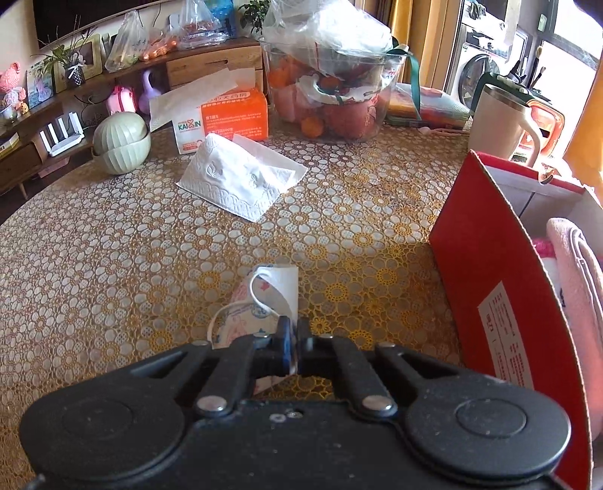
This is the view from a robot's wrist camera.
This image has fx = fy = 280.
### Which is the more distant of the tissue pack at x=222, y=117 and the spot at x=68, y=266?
tissue pack at x=222, y=117

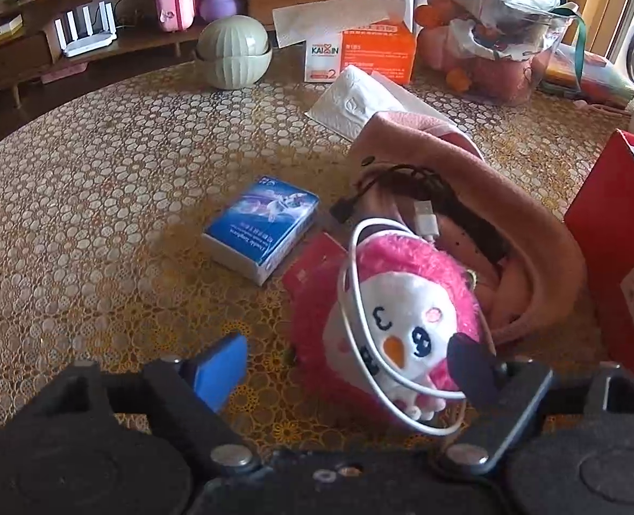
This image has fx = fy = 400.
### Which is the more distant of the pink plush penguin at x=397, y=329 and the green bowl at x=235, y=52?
green bowl

